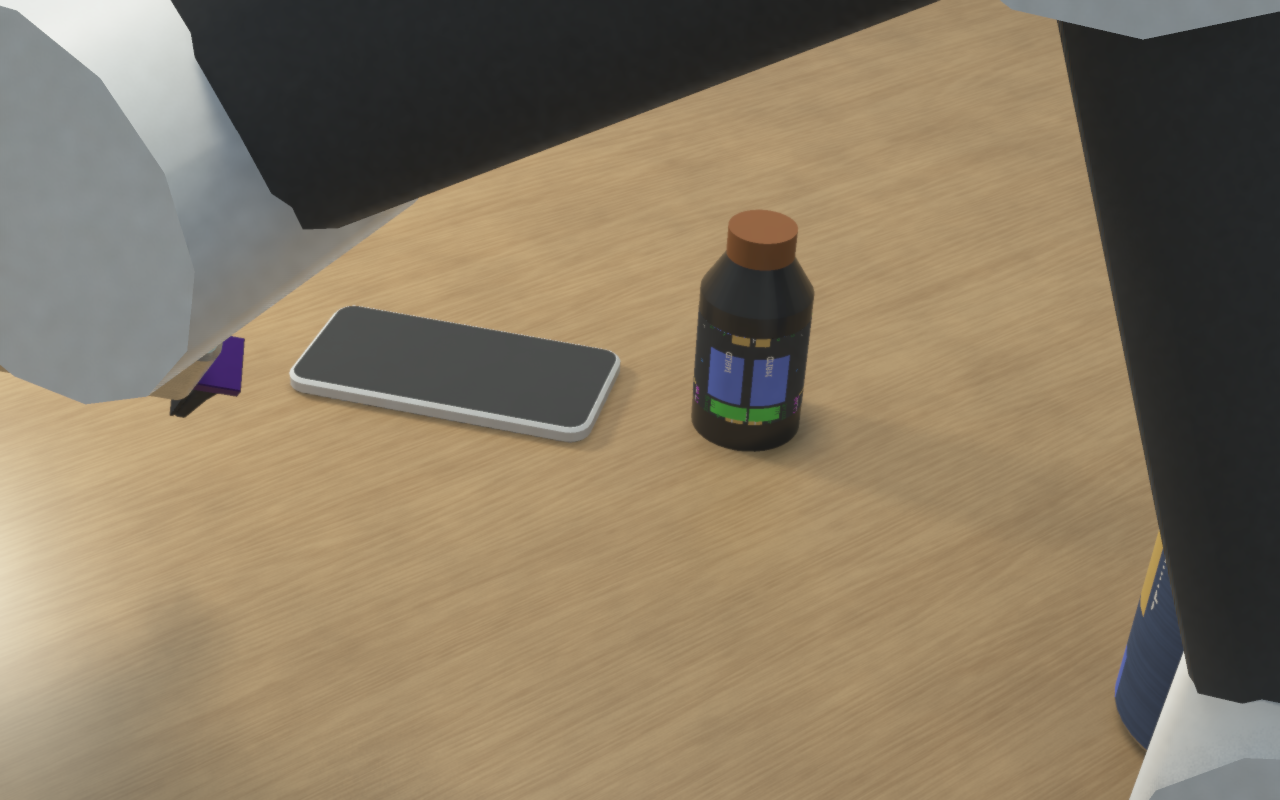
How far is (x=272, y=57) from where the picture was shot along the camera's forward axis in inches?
14.80

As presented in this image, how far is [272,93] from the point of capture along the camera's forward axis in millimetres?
380

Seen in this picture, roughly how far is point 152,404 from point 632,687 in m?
0.280

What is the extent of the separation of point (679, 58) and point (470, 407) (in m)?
0.421

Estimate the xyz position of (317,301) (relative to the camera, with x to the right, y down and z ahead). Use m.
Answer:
(-0.163, -0.050, 0.845)

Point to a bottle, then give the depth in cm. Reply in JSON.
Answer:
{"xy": [752, 337], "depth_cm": 72.0}

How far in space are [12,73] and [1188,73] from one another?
0.825 ft

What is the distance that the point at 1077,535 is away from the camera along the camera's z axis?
716 millimetres

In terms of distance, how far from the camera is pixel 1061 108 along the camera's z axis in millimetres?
1071

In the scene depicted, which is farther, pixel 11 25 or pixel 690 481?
pixel 690 481

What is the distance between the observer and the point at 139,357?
1.331 ft

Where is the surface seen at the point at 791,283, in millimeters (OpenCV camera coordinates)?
(65, -50, 719)

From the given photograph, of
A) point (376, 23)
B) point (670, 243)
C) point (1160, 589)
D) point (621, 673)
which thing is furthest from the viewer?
point (670, 243)

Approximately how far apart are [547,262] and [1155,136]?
0.581 meters

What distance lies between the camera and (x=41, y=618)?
64.8 cm

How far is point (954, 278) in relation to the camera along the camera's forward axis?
2.918ft

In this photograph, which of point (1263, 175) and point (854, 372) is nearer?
point (1263, 175)

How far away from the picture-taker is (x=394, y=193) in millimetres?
403
